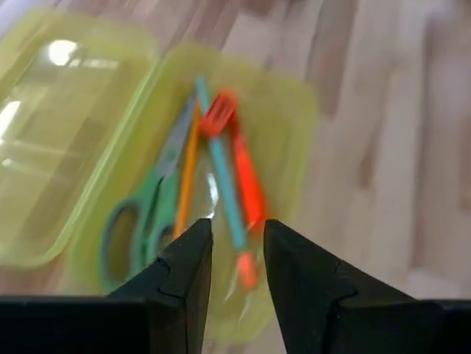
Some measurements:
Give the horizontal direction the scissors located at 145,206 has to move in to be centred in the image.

Right

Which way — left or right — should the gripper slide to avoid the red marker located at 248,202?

Left

